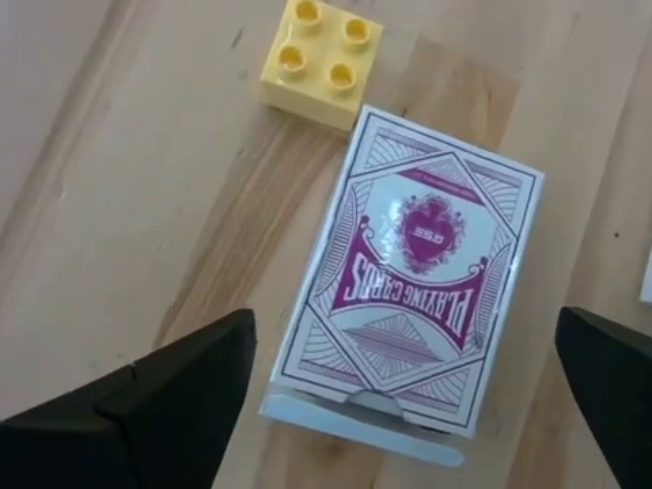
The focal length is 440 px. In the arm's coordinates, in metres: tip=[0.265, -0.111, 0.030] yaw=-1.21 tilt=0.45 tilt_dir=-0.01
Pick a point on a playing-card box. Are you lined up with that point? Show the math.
Playing-card box: pixel (410, 283)
Going straight down, the gripper lands at: (390, 317)
Error right in the image ≈ 0.007 m
Error up in the image ≈ 0.010 m
Image right, in the arm's axes = (cos(yaw), sin(yaw)) = (cos(-1.21), sin(-1.21)) = (0.353, -0.936)
Image up, in the arm's axes = (-sin(yaw), cos(yaw)) = (0.936, 0.353)
Move = error right × image right + error up × image up = 0.007 × (0.353, -0.936) + 0.010 × (0.936, 0.353) = (0.012, -0.003) m
New position = tip + move = (0.265, -0.111) + (0.012, -0.003) = (0.277, -0.114) m
Distance to move = √(0.012² + (-0.003)²) = 0.012 m
Lined up (within 0.02 m)? 0.012 < 0.02, so yes
